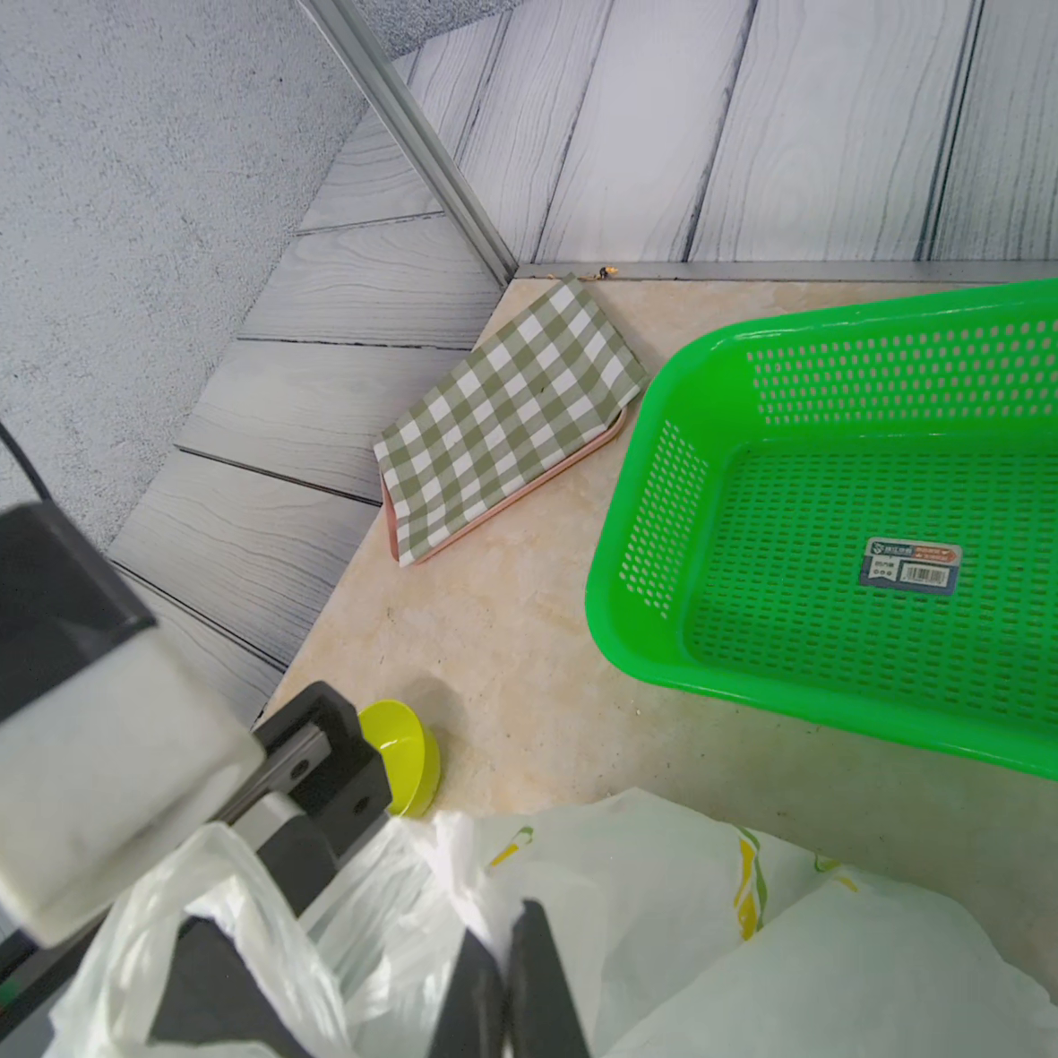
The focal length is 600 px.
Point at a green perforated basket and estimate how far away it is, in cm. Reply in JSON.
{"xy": [685, 484], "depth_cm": 48.4}
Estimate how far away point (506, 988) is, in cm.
7.6
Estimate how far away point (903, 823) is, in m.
0.357
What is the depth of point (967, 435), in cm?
41.2
